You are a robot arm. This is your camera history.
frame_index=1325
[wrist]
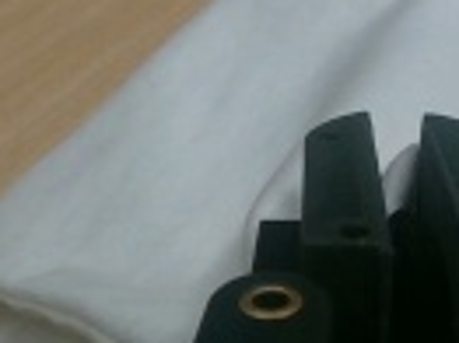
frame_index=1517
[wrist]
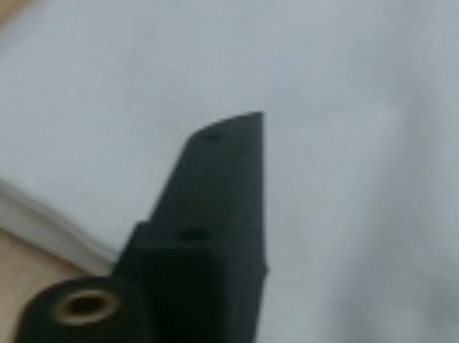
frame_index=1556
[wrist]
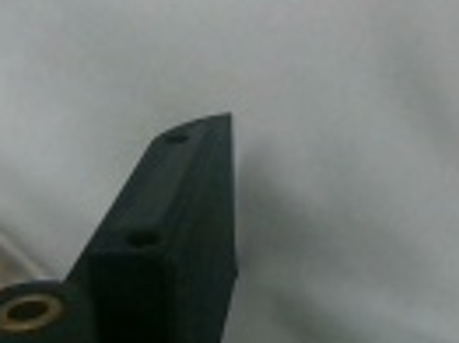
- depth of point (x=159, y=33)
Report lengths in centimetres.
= 12.1
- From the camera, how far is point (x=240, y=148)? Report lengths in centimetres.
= 11.0
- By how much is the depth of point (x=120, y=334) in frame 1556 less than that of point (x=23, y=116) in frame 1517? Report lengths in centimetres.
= 12.2
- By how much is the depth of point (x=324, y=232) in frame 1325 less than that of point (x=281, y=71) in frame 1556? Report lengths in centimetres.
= 3.9
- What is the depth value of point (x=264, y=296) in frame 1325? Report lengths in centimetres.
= 7.2
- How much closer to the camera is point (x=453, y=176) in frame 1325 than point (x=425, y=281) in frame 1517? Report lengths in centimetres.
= 7.7
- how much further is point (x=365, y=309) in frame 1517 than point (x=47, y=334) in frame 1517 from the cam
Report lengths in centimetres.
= 9.5
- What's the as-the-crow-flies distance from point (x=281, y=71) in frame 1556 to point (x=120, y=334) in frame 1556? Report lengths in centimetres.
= 5.6
